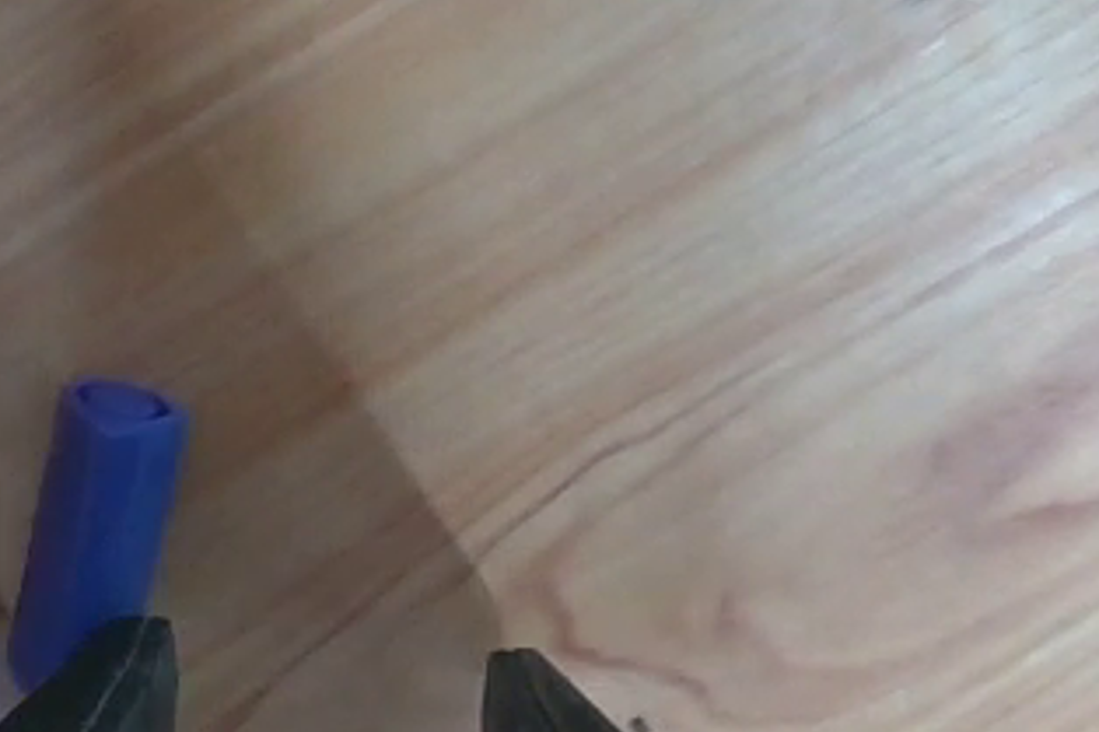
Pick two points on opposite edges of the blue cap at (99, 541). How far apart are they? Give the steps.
Physical size ≈ 1.2 cm
Edge pixels: (31, 526), (158, 554)
Apparent size = √((158 − 31)² + (554 − 526)²) = 130 px
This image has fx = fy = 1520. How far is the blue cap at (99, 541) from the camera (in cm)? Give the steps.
Depth = focal length × physical size / apparent size = 1520 × 1.2 / 130 = 14.0 cm
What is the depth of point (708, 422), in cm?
14.5
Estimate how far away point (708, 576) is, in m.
0.151
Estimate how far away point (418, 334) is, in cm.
14.4
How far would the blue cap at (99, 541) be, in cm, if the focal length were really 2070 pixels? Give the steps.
Depth = focal length × physical size / apparent size = 2070 × 1.2 / 130 = 19.1 cm
